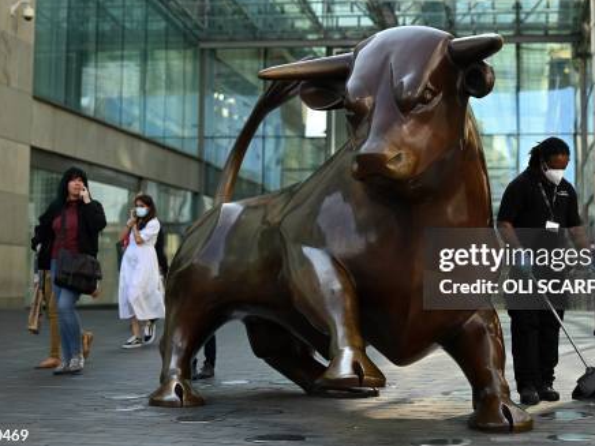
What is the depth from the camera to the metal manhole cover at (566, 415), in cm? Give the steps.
Opposite edges: (540, 415), (593, 415)
Real size parallel to the image plane: about 31.2 cm
Size in pixels = 593 - 540 = 53 px
Focal length: about 1020 px
Distance from the camera = focal length * real size / size in pixels = 1020 * 31.2 / 53 = 600.5 cm
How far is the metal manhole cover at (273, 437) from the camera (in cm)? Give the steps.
Opposite edges: (247, 438), (306, 436)
Real size parallel to the image plane: about 28.6 cm
Size in pixels = sqrt((306 - 247)^2 + (438 - 436)^2) = 59 px
Distance from the camera = focal length * real size / size in pixels = 1020 * 28.6 / 59 = 494.4 cm
